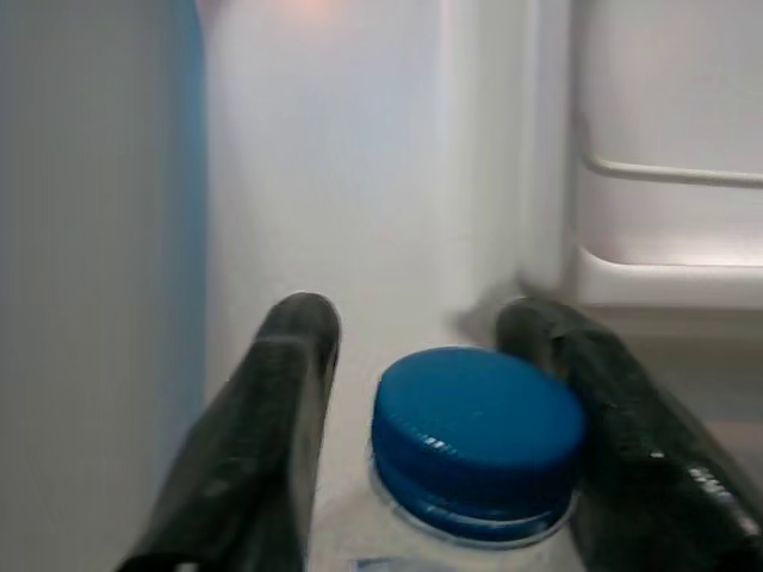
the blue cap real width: 28 mm.
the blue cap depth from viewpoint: 65 mm.
